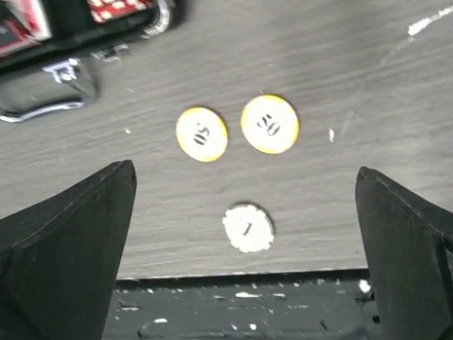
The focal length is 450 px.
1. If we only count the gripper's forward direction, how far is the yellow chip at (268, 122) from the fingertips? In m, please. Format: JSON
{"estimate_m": 0.109}
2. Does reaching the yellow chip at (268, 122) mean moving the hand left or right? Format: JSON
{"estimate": "right"}
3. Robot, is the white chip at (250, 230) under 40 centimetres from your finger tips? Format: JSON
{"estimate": true}
